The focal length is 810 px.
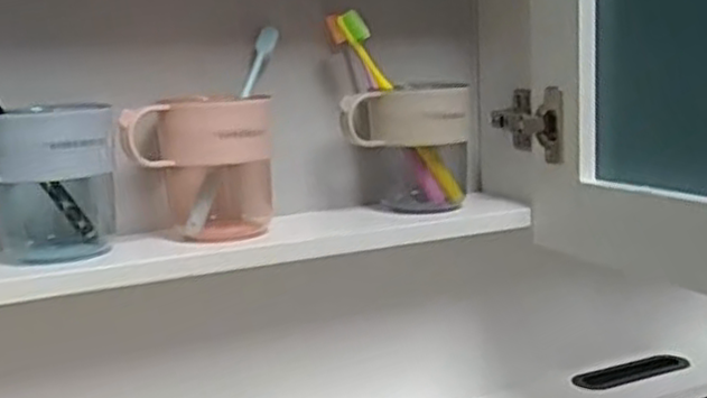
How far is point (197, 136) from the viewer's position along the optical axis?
1.879 ft

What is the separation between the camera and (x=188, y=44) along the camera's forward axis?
67.4cm

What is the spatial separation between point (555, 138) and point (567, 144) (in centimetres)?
1.3

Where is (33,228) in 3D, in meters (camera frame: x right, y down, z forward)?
(-0.222, 0.020, 0.559)

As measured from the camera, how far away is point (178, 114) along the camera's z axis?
0.569m

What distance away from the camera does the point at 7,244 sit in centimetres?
54.2

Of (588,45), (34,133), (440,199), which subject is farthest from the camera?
(440,199)

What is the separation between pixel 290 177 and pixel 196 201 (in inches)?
4.47

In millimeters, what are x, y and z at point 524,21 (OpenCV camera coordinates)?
(138, -143, 651)

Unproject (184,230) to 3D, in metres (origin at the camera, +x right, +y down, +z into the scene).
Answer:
(-0.123, 0.023, 0.586)

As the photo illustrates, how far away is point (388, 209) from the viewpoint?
0.667 metres

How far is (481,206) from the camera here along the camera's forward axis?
0.696 meters

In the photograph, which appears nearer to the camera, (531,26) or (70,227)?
(70,227)

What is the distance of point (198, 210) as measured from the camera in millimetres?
596

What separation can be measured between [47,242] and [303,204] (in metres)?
0.216

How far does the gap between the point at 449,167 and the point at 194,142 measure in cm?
21.9

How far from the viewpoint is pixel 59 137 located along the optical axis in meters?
0.533

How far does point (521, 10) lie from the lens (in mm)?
654

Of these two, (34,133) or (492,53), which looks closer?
(34,133)

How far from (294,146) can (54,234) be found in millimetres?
213

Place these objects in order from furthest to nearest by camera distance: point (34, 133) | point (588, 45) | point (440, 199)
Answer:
point (440, 199) → point (588, 45) → point (34, 133)

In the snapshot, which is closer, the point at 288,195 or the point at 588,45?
the point at 588,45

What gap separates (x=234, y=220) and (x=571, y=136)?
0.262m
